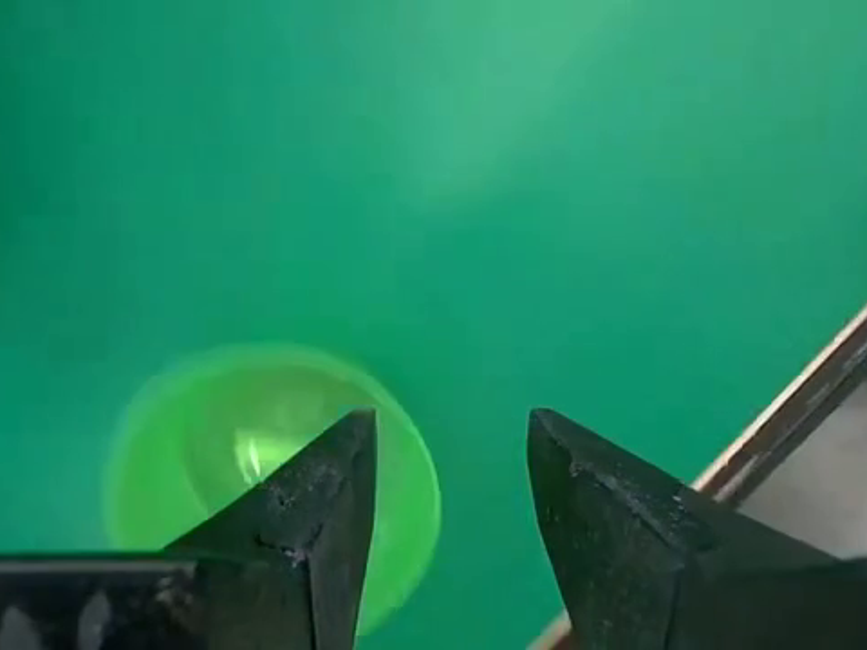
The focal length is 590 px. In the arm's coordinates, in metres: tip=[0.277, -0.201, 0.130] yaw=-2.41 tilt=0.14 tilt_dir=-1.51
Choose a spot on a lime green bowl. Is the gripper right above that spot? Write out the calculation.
Lime green bowl: at (242, 461)
Where the gripper would land: (398, 298)
Offset right in the image ~ -0.069 m
Offset up in the image ~ -0.072 m
Image right, in the arm's axes = (cos(yaw), sin(yaw)) = (cos(-2.41), sin(-2.41)) = (-0.744, -0.668)
Image up, in the arm's axes = (-sin(yaw), cos(yaw)) = (0.668, -0.744)
Move = offset right * image right + offset up * image up = -0.069 * (-0.744, -0.668) + (-0.072) * (0.668, -0.744) = (0.003, 0.100) m
New position = tip + move = (0.277, -0.201) + (0.003, 0.100) = (0.280, -0.101) m
Distance to move = sqrt(0.003**2 + 0.100**2) = 0.100 m
Lined up (within 0.02 m)? 0.100 >= 0.02, so no
